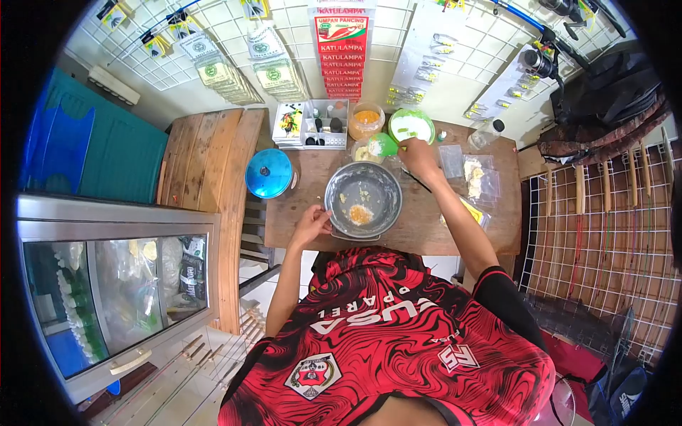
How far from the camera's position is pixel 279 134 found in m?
0.62

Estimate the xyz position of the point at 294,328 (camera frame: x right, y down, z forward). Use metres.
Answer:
(-0.100, 0.185, 0.324)

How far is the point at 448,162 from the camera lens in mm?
713

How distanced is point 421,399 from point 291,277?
0.36 meters

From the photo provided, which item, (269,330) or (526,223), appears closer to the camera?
(269,330)

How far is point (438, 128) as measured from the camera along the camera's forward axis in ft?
2.36

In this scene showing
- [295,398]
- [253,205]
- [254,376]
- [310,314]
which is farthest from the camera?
[253,205]

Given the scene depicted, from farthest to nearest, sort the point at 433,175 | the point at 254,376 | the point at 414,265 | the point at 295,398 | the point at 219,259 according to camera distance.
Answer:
the point at 219,259 → the point at 414,265 → the point at 433,175 → the point at 254,376 → the point at 295,398

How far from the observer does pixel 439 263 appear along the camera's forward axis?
1.44m

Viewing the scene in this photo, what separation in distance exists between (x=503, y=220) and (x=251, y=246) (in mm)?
1176

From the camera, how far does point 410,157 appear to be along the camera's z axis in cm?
45.2

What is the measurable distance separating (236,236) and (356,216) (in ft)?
1.23

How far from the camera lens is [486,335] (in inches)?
8.58

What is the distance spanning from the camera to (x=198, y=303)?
0.52 m

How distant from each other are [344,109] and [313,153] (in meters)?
0.18

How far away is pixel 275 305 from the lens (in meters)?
0.42

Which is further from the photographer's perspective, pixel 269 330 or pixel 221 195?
pixel 221 195

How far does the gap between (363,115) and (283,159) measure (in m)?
0.32

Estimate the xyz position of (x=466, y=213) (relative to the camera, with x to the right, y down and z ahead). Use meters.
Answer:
(0.220, -0.010, 0.390)

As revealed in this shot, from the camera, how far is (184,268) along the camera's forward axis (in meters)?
0.49

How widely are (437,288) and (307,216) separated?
0.33 m

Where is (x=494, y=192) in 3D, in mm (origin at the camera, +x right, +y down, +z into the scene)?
(530, -95, 694)

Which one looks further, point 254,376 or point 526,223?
point 526,223
